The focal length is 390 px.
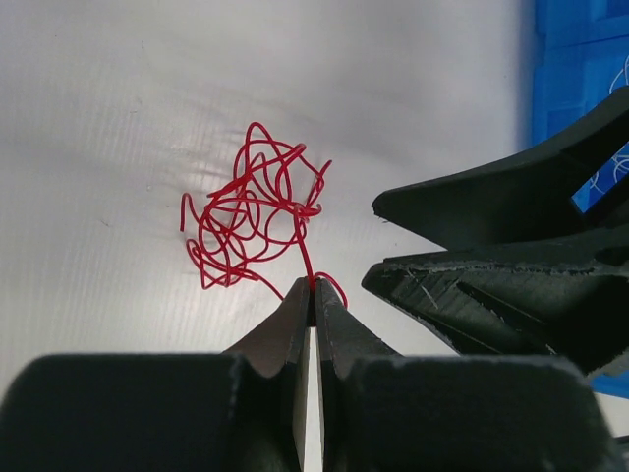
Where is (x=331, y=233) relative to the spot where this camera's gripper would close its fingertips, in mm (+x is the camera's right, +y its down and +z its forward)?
(12, -23, 125)

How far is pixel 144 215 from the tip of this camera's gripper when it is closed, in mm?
123

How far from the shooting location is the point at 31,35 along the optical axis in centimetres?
17.7

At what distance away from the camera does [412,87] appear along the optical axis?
0.888 feet

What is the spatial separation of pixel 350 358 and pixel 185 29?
20.1 centimetres

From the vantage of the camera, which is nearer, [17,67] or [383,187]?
[17,67]

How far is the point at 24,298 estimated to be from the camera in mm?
204

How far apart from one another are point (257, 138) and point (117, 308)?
0.131 m

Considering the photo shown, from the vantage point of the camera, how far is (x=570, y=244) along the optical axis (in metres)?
0.122

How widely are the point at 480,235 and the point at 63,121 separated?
217 mm

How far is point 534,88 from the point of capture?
318 mm

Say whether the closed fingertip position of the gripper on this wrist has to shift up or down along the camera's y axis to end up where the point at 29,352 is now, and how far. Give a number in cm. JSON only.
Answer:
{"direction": "down", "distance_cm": 4.4}

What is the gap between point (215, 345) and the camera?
260 mm

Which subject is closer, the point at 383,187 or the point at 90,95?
the point at 90,95

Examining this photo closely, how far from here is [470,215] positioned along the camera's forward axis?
189 millimetres

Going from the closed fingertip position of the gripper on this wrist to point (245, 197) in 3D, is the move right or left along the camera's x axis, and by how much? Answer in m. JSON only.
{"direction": "left", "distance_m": 0.043}

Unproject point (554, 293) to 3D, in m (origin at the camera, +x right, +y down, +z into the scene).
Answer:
(0.081, 0.018, 0.130)

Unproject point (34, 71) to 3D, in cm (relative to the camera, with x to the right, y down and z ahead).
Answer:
(-13.4, -8.1, 18.1)

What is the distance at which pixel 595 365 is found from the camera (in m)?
0.126

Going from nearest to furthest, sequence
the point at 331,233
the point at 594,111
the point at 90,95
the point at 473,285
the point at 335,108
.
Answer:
the point at 473,285 → the point at 594,111 → the point at 90,95 → the point at 335,108 → the point at 331,233

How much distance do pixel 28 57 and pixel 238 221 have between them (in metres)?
0.129

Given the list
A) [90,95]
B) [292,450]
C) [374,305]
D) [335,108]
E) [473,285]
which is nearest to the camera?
[292,450]

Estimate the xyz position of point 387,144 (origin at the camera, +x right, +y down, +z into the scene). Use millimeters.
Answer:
(51, -70, 275)

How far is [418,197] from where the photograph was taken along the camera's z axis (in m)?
0.190

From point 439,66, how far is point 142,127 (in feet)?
0.677

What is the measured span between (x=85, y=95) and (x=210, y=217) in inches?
3.50

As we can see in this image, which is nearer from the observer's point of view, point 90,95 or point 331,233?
point 90,95
